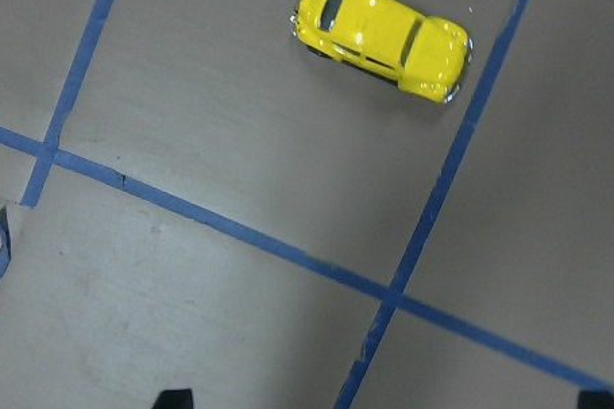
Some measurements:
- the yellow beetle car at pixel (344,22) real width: 4.5 centimeters
